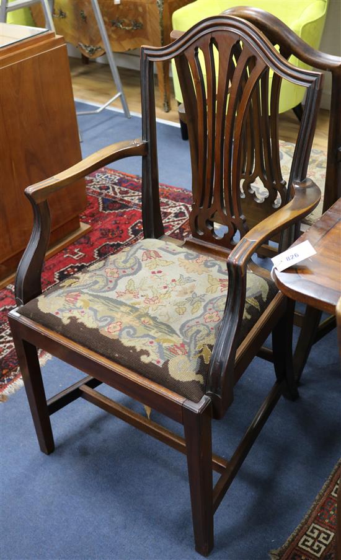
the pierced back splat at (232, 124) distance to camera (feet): 7
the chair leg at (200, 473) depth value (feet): 7
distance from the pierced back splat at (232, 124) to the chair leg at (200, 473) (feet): 3
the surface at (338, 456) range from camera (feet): 8
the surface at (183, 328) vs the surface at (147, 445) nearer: surface at (183, 328)
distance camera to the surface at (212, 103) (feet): 7
